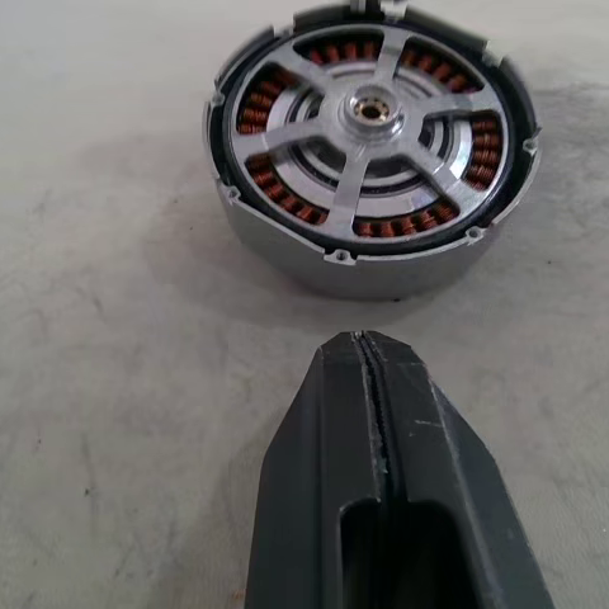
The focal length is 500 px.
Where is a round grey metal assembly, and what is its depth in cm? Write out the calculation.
Location: (373, 140)
Opposite edges: (234, 56), (497, 231)
Size in the image = sqrt((497 - 234)**2 + (231 - 56)**2) = 316 px
True size ~ 8.3 cm
Distance = focal length * true size / size in the image = 500 * 8.3 / 316 = 13.1 cm
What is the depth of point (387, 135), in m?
0.124
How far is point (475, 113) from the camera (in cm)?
13.1
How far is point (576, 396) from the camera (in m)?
0.110
